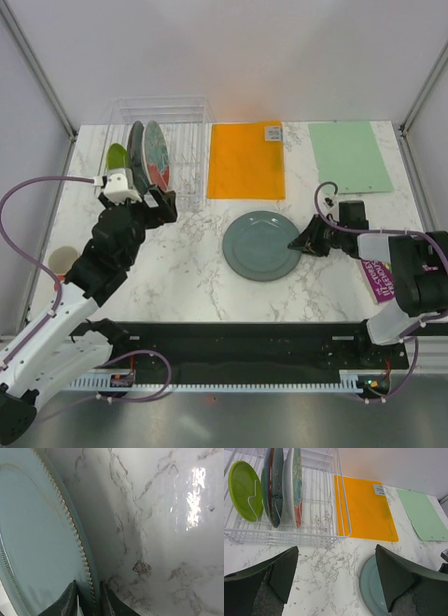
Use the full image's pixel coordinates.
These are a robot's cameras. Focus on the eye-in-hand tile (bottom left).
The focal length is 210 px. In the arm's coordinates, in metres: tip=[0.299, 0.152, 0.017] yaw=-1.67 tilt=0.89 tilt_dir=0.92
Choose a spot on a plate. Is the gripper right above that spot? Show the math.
Plate: pixel (30, 537)
Spot straight below the gripper: (90, 587)
Gap right in the image ≈ -0.083 m
Gap up in the image ≈ 0.017 m
Image right, in the arm's axes = (cos(yaw), sin(yaw)) = (cos(-1.67), sin(-1.67)) = (-0.099, -0.995)
Image up, in the arm's axes = (-sin(yaw), cos(yaw)) = (0.995, -0.099)
Move = gap right × image right + gap up × image up = -0.083 × (-0.099, -0.995) + 0.017 × (0.995, -0.099) = (0.025, 0.081) m
New position = tip + move = (0.299, 0.152) + (0.025, 0.081) = (0.324, 0.233) m
Distance to move = √(0.025² + 0.081²) = 0.085 m
Lined up (within 0.02 m)? 0.085 ≥ 0.02, so no
